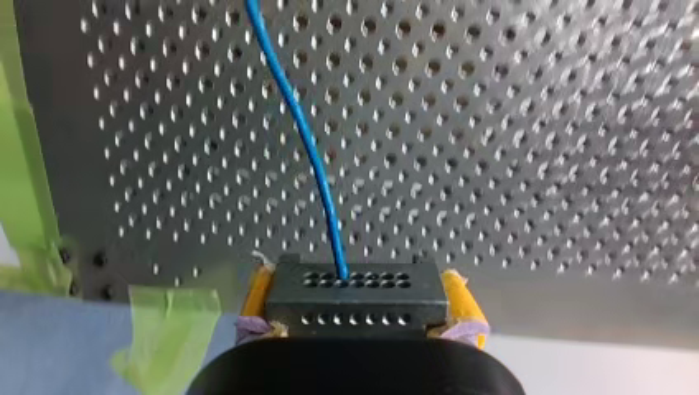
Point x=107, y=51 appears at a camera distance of 0.30 metres.
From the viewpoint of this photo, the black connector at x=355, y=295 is 0.11 metres away.
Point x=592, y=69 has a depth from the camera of 0.29 metres.
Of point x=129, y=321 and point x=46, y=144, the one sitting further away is point x=129, y=321.
